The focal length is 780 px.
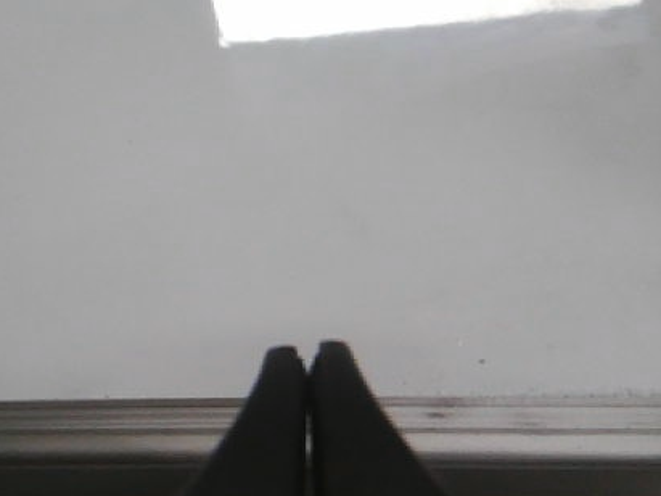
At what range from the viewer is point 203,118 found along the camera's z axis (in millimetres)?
288

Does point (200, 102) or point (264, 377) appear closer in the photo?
point (264, 377)

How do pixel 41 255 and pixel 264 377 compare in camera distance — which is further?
pixel 41 255

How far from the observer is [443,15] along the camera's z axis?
0.288 meters

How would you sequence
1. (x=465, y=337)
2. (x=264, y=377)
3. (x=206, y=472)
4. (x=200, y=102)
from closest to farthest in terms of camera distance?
(x=206, y=472) < (x=264, y=377) < (x=465, y=337) < (x=200, y=102)

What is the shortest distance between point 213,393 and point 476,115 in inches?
5.25

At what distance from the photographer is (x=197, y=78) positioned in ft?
0.955

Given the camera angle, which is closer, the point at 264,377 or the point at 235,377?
the point at 264,377

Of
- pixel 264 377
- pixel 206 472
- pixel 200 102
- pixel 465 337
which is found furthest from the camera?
pixel 200 102

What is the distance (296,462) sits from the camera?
84 mm

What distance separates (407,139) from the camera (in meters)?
0.281

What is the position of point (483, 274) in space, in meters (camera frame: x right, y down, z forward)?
(0.052, 0.009, 0.269)

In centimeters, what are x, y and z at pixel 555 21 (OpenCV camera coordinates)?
(8.2, -8.2, 28.4)

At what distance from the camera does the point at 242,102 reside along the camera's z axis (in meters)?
0.288

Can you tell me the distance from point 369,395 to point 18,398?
21.1 cm

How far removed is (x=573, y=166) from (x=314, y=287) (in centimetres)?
9.9

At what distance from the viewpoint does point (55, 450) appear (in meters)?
0.266

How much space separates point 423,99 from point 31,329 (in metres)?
0.161

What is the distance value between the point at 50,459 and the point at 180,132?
120mm

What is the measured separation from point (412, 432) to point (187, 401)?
7.5 centimetres

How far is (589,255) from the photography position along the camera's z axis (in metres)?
0.268

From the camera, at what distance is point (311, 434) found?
0.090 meters

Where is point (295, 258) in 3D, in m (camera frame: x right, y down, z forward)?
(-0.012, 0.004, 0.275)
